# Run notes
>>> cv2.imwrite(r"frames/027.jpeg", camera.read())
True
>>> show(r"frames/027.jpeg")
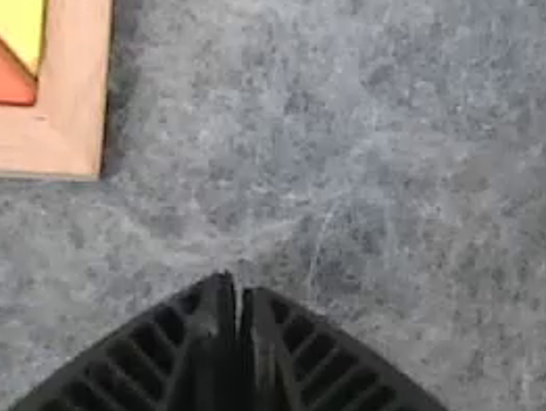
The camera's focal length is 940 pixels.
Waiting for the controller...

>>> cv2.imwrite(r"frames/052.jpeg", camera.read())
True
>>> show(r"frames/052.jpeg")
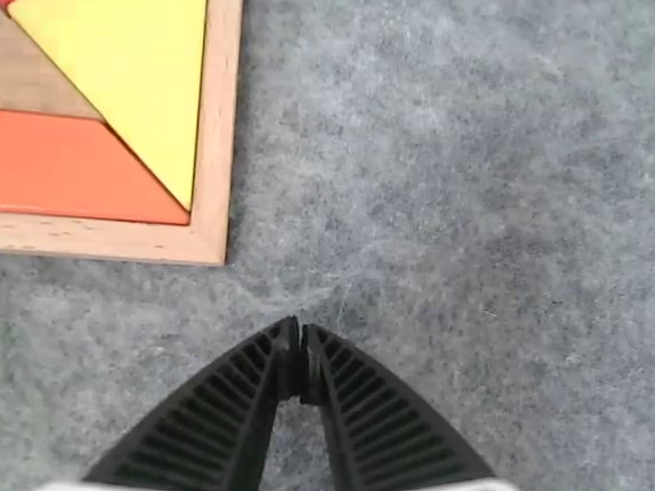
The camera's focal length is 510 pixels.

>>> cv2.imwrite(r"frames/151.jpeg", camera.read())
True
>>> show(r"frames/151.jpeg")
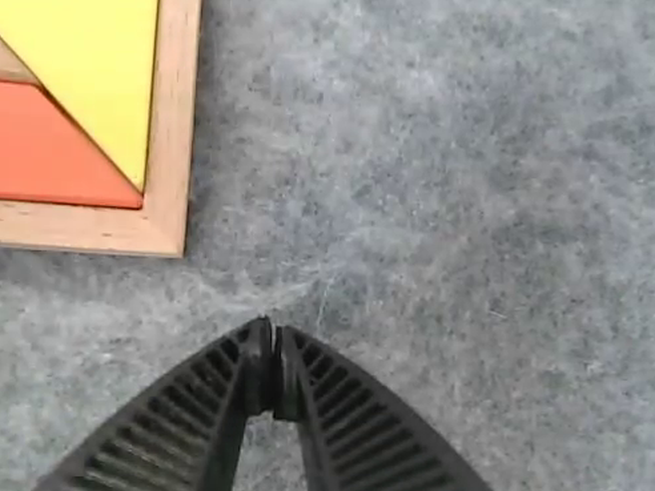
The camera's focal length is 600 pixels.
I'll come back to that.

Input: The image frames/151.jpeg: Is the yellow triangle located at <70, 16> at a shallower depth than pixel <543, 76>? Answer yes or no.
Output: yes
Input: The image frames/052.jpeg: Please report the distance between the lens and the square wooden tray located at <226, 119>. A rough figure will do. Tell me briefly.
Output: Approximately 14 cm.
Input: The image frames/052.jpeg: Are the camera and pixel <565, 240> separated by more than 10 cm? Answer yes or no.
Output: yes
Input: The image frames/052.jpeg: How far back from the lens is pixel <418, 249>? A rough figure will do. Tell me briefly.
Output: About 15 cm.
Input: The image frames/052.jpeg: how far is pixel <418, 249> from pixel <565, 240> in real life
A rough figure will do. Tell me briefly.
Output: Straight line: 5 cm.
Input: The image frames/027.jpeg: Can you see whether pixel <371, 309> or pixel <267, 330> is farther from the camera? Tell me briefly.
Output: Pixel <371, 309>, by depth.
